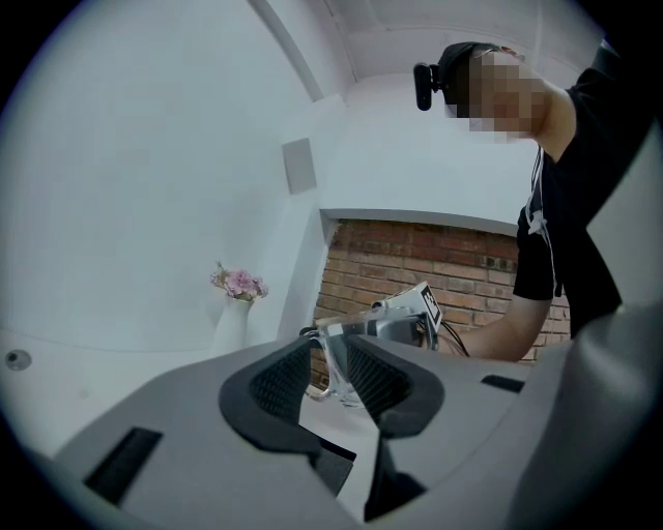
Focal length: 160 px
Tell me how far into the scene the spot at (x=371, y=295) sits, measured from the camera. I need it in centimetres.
~64.5 centimetres

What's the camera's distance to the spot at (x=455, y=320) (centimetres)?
~49.2 centimetres

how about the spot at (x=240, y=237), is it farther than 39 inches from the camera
nope

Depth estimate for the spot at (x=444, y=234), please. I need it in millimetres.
~591 millimetres

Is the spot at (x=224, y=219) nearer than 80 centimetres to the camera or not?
yep

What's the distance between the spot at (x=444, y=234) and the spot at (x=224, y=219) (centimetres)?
~86.5 centimetres

